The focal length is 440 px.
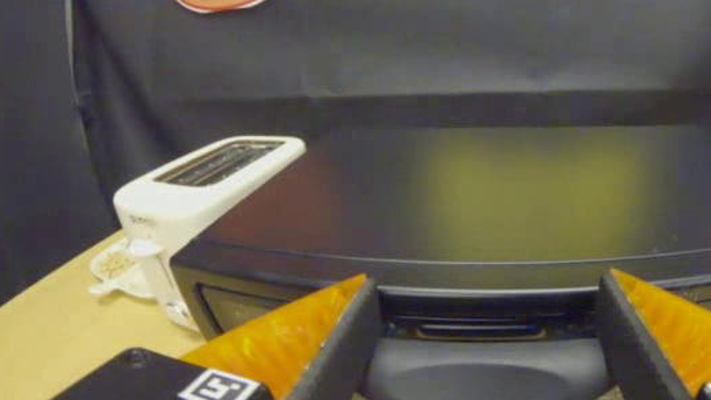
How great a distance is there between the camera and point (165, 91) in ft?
2.215

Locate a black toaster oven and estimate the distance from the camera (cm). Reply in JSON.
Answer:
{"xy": [525, 217], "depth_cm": 18.4}

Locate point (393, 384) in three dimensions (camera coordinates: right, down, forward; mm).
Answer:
(7, 68, 129)

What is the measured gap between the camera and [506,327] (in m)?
0.141

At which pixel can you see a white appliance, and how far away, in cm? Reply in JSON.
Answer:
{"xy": [199, 195], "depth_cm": 32.6}

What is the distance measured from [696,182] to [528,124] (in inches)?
14.30

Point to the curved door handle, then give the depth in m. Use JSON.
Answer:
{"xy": [483, 373], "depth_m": 0.123}

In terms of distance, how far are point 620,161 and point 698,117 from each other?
1.268 feet

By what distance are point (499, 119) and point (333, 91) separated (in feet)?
0.748

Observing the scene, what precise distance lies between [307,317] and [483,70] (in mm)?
485

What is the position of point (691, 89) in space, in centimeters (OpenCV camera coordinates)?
(43.9, -15.5, 43.5)

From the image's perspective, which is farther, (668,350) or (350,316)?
(350,316)

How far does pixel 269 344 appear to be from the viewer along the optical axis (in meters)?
0.113

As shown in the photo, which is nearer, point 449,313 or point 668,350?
point 668,350

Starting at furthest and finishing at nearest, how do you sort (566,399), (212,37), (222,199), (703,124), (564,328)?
(212,37) → (703,124) → (222,199) → (564,328) → (566,399)

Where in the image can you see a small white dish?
(117,268)

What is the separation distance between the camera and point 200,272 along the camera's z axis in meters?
0.177

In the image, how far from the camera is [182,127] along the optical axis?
688 millimetres

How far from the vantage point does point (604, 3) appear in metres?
0.442

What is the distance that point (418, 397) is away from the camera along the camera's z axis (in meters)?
0.125

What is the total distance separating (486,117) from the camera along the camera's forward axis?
53.3 cm
